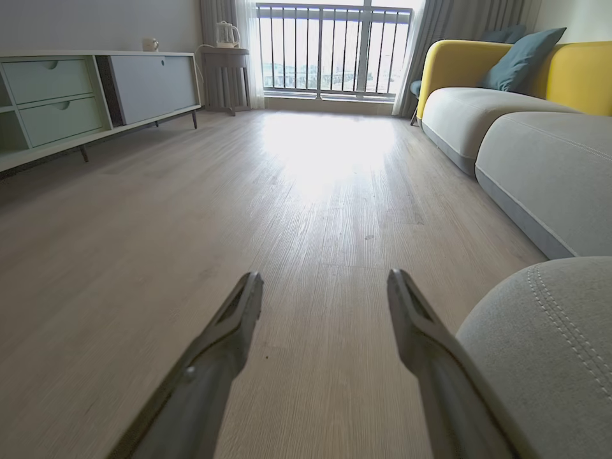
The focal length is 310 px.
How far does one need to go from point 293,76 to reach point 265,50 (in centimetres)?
38.0

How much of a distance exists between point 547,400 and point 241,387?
0.472m

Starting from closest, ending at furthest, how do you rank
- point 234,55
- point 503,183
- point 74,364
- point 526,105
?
1. point 74,364
2. point 503,183
3. point 526,105
4. point 234,55

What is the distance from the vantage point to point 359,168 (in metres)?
1.628

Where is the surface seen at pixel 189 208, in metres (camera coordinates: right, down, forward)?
(-0.430, -0.077, 1.186)

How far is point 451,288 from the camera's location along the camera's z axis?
2.546ft

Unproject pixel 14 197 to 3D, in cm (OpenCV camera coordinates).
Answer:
(-115.5, -12.5, 126.7)

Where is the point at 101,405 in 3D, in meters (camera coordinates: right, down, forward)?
(-0.333, 0.287, 0.520)

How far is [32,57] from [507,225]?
71.88 inches

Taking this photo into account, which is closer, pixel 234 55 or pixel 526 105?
pixel 526 105

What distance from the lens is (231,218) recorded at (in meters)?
1.121

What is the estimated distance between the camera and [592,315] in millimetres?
209

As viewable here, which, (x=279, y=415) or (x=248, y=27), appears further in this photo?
(x=248, y=27)

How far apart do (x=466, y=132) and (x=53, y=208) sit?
174.5cm

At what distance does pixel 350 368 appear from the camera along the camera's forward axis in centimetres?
57.8

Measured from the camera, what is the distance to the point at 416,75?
9.983 feet

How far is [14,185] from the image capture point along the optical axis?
1.375 m

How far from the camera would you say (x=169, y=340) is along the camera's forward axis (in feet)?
2.102

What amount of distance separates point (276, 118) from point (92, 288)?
2.439 meters

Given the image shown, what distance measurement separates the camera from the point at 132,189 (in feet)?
4.396

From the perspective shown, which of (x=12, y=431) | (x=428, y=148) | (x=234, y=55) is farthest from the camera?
(x=234, y=55)

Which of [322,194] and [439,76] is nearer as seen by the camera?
[322,194]

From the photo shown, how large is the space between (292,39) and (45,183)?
272.1 centimetres
